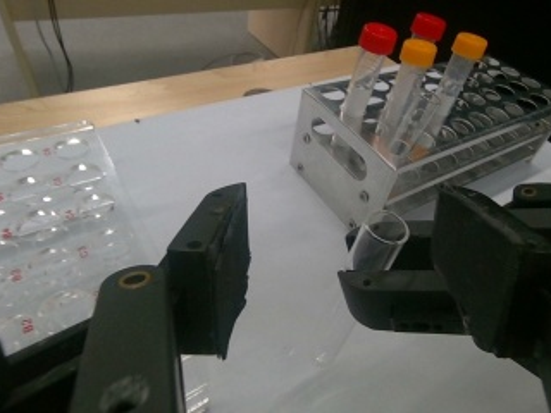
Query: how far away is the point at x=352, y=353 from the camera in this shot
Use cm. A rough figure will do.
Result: 22
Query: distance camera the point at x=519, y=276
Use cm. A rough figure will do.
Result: 6
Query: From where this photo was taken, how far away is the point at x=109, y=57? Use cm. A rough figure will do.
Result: 180
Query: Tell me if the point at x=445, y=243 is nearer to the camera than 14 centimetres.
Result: yes
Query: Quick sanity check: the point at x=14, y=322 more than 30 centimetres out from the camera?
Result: no
